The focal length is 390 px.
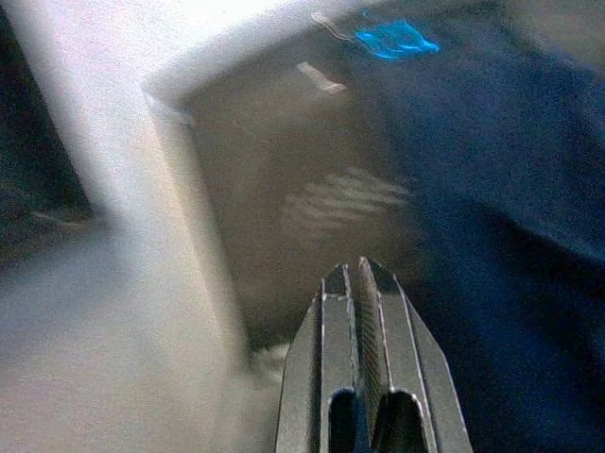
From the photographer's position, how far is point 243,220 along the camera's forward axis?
36.8 centimetres

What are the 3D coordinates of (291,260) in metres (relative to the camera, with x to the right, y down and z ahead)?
(-0.013, 0.035, 0.378)

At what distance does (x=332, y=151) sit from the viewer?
35.3 cm

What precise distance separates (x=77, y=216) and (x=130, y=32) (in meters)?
0.222

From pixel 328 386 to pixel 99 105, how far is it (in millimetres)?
496

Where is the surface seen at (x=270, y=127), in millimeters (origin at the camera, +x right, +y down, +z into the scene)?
(-31, -88, 347)

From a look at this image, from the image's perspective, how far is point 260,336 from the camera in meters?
0.386

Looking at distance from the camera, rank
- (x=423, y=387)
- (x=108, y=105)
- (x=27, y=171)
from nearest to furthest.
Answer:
(x=423, y=387)
(x=27, y=171)
(x=108, y=105)

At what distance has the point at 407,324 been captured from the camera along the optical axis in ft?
0.263

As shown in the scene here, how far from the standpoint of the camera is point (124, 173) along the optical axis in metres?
0.482

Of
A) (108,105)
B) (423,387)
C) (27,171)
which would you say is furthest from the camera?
(108,105)

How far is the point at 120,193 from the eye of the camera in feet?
1.586

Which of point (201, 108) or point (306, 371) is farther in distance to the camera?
point (201, 108)

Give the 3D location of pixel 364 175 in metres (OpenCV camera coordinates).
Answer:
(0.055, -0.047, 0.360)

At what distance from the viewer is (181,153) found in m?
0.354

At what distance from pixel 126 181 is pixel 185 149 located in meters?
0.176

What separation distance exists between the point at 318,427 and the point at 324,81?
0.317 metres

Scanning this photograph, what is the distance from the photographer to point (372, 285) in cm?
9.0

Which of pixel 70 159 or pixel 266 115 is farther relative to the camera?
pixel 70 159

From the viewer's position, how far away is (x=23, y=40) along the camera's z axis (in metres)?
0.398

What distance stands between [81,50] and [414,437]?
525 mm

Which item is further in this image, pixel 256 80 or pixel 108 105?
pixel 108 105
